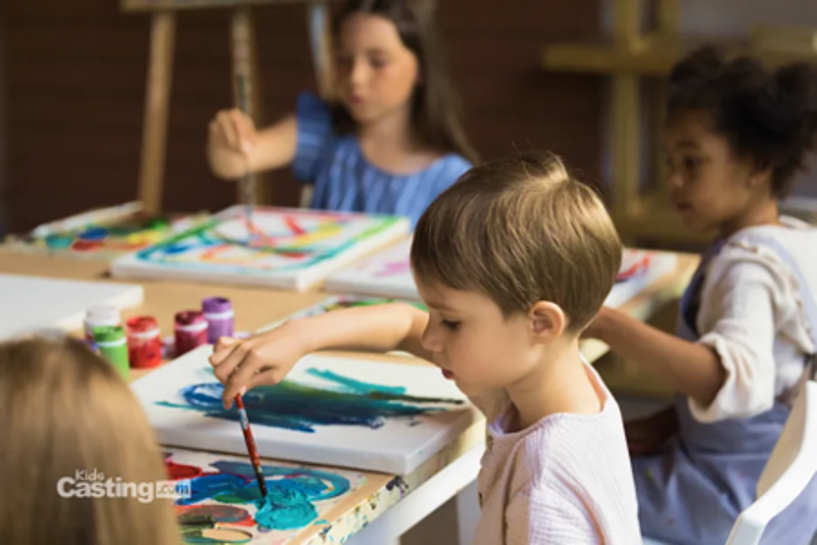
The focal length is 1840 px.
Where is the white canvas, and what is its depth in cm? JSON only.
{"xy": [325, 408], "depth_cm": 198.1}
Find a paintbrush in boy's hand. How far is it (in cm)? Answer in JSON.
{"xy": [250, 446], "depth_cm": 183.9}
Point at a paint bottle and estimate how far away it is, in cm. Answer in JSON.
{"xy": [144, 343], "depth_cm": 214.7}
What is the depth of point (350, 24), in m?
3.035
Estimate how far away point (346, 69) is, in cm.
302.7
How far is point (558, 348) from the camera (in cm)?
185.2
